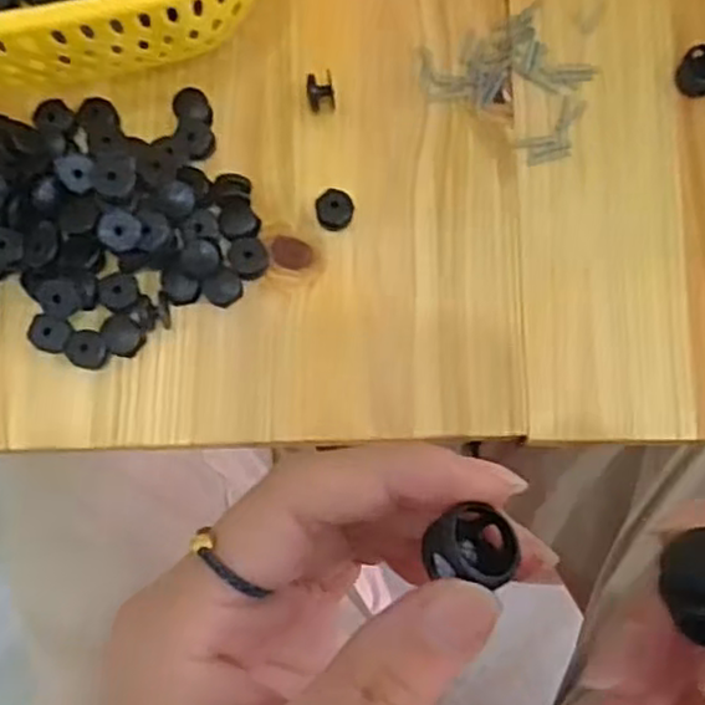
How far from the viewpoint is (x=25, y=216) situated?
290mm

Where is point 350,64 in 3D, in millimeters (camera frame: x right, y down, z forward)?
(0, -109, 326)

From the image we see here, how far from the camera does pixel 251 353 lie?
0.990ft

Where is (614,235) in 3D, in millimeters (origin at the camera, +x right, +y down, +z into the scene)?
(98, -44, 311)

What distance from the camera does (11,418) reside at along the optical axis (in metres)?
0.299

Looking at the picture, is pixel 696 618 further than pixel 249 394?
No

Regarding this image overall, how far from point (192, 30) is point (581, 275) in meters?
0.156

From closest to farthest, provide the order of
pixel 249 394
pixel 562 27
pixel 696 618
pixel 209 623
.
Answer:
1. pixel 696 618
2. pixel 209 623
3. pixel 249 394
4. pixel 562 27

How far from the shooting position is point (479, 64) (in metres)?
0.325

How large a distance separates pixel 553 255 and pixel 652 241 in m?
0.038

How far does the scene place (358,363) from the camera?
0.984ft

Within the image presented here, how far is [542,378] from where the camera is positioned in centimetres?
29.9

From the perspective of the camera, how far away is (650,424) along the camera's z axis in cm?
29.3

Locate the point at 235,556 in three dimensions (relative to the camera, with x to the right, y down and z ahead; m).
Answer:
(-0.022, 0.038, 0.157)

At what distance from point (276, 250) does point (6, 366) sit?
0.102 meters

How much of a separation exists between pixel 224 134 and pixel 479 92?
3.80 inches

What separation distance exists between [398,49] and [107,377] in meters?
0.164

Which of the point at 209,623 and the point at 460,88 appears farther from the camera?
the point at 460,88

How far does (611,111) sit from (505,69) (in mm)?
43

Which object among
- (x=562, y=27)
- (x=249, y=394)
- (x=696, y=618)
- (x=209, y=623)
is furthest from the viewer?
(x=562, y=27)

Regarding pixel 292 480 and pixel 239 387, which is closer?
pixel 292 480

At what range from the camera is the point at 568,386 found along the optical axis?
298 mm

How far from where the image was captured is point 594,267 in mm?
308
